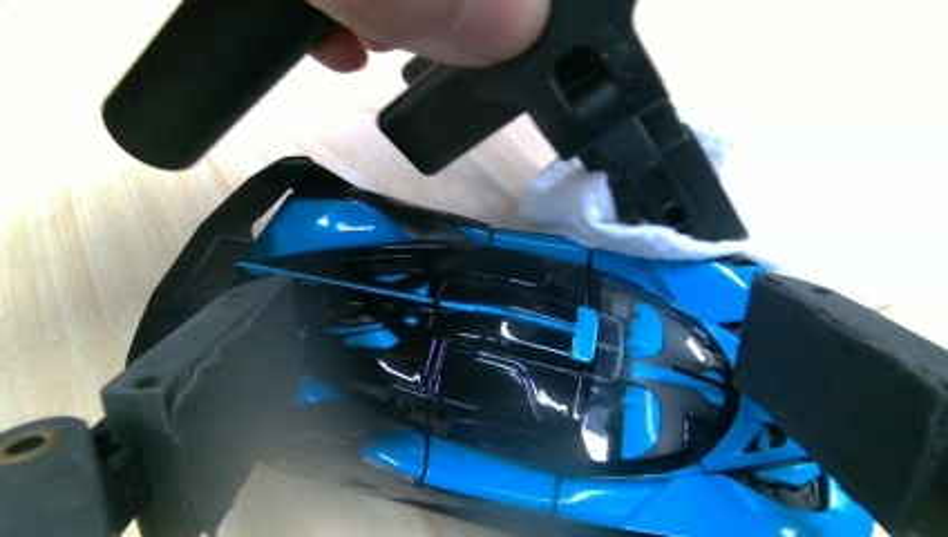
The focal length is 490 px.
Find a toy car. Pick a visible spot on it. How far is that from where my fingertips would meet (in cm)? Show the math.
Where the fingertips would meet: at (511, 305), depth ≈ 11.2 cm
Toy car: at (522, 356), depth ≈ 8.8 cm
Forward = object depth − fingertip depth = 8.8 − 11.2 = -2.4 cm
Right of the fingertips ≈ 0.0 cm
Down from the fingertips ≈ 0.8 cm
Distance = √(forward² + right² + down²) = √((-2.4)² + 0.0² + 0.8²) = 2.5 cm
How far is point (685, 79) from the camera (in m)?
0.19
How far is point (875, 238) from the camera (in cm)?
14.3
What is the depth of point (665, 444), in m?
0.09
